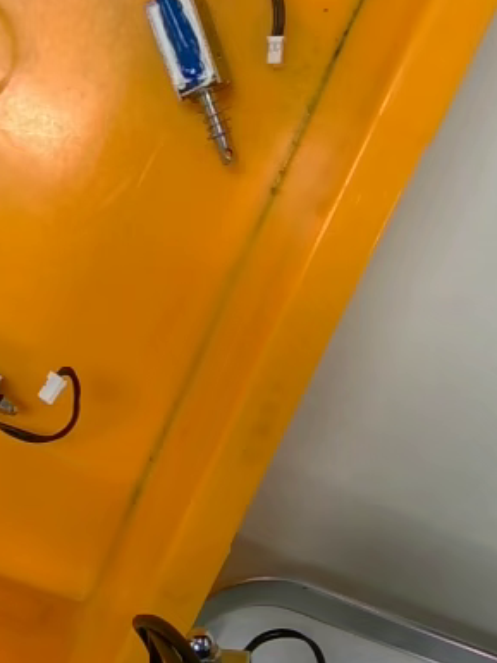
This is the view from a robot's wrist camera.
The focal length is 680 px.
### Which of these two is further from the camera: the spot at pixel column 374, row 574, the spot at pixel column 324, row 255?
The spot at pixel column 374, row 574

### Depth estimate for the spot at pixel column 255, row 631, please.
~26.4 cm

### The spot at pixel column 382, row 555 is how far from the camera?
~27.2 cm

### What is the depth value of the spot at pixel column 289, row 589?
~23.6 cm

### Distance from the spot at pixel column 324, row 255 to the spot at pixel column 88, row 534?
~14.7 cm

